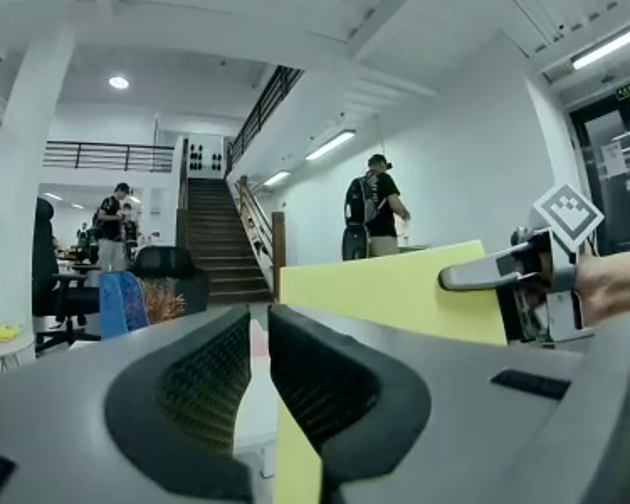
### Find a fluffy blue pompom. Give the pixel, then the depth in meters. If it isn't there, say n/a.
n/a

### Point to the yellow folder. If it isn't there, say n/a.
(385, 294)

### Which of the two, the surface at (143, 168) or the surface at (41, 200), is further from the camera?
surface at (143, 168)

